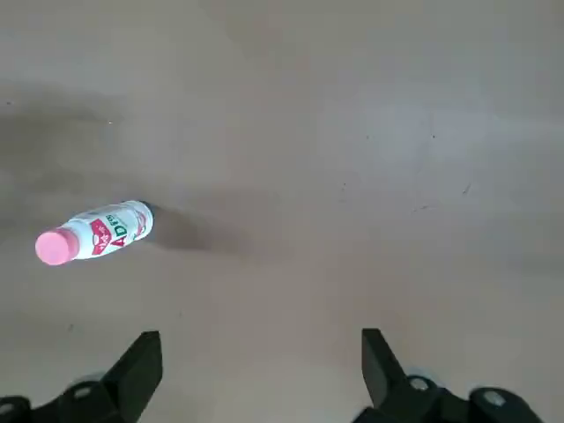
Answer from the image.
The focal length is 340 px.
**How far should you strafe to line up with the bottle at (95,233)?**
8.9 inches to the left.

**Estimate how far from the lens the bottle at (95,233) is.**
16.6 inches.

